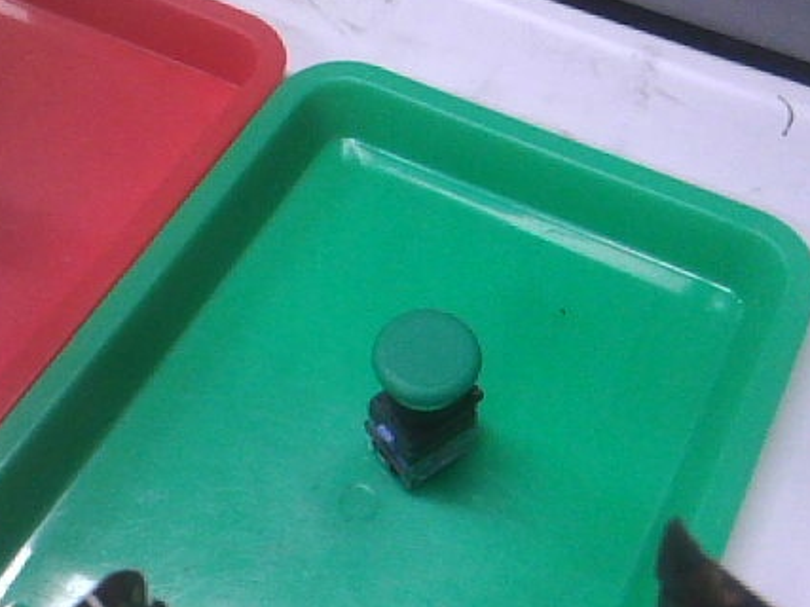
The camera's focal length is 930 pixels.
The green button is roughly 1.4 inches across.
